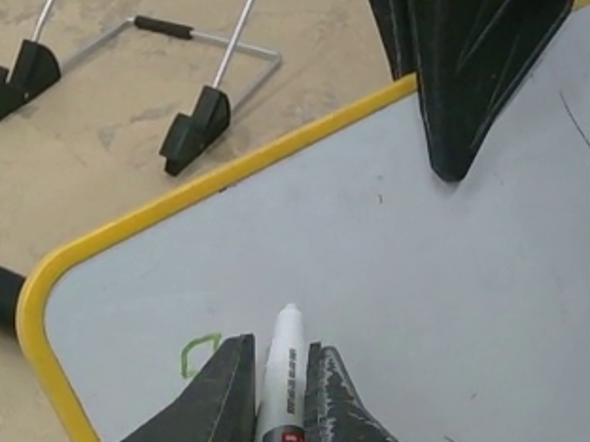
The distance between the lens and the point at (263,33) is 64cm.
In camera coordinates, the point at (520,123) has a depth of 28cm.
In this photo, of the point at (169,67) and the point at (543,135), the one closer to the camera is the point at (543,135).
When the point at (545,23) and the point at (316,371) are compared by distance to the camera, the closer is the point at (316,371).
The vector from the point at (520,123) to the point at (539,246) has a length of 5cm.
